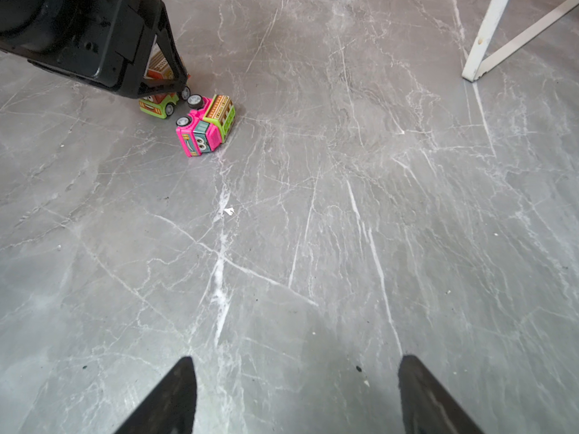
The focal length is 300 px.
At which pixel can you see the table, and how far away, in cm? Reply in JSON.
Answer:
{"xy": [389, 216], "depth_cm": 21.1}

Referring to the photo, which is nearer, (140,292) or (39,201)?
(140,292)

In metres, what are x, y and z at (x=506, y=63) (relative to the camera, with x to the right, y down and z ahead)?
(0.207, -0.137, 0.274)

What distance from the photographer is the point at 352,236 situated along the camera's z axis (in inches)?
8.14

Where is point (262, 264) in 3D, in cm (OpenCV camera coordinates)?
(-1.8, 2.9, 20.5)

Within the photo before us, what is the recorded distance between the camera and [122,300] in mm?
203

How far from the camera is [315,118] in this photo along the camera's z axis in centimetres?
26.5

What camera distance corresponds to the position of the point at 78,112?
0.992ft

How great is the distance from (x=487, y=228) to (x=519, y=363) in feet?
0.25

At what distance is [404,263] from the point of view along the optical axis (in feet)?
0.64

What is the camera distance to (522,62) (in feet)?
0.90

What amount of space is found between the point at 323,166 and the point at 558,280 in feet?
0.54

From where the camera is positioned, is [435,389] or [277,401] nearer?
[435,389]

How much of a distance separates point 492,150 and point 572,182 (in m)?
0.05

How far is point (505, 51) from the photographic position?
0.917 ft

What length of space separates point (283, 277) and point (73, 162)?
0.21 m

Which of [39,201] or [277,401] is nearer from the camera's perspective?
[277,401]

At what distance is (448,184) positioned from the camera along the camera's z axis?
218 mm
